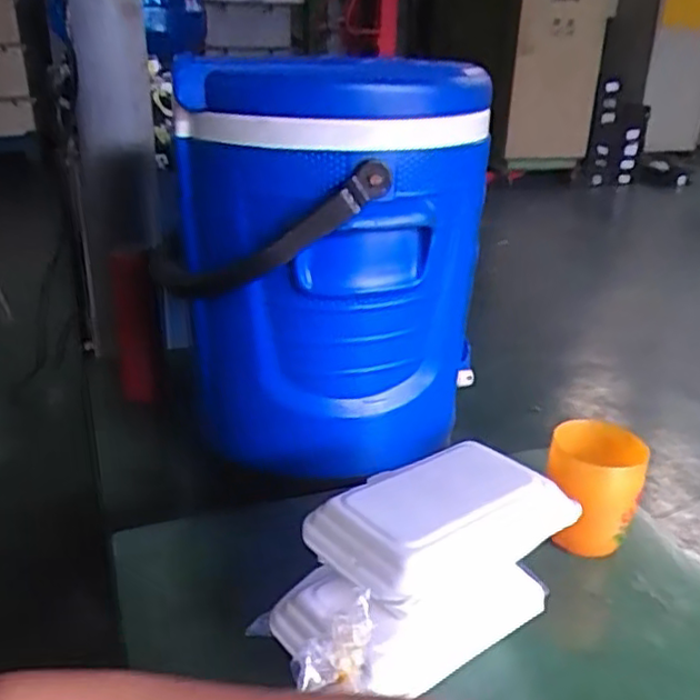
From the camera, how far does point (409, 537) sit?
472mm

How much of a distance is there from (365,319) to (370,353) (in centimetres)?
4.1

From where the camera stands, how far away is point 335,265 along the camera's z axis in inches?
25.91

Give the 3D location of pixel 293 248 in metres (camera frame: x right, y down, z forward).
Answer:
(-0.047, -0.085, 0.606)

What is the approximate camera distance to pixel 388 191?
24.43 inches

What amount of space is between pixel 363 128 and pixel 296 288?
0.152 meters

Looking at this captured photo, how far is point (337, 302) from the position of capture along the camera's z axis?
66.5cm

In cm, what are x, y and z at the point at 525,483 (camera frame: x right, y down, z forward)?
(12.6, 9.6, 52.3)

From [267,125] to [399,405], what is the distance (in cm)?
30.4

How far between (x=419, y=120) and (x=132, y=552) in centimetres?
47.0

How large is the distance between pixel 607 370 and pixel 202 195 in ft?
7.348

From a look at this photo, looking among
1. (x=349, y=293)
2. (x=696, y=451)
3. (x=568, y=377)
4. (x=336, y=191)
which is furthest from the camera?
(x=568, y=377)

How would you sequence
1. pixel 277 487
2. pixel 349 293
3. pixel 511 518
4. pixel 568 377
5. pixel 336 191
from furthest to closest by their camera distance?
pixel 568 377 > pixel 277 487 > pixel 349 293 > pixel 336 191 > pixel 511 518

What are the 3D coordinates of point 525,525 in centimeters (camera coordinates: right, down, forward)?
(12.5, 12.5, 51.9)

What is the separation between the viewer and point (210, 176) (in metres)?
0.659

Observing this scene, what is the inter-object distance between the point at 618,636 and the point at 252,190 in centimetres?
47.7

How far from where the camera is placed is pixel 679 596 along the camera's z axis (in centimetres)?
60.9

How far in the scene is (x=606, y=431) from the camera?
2.150ft

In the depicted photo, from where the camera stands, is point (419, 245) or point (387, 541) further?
point (419, 245)

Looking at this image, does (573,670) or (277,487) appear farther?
(277,487)

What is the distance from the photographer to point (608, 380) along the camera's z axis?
8.496 ft

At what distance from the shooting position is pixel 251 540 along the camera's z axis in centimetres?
69.3

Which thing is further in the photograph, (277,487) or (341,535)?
(277,487)
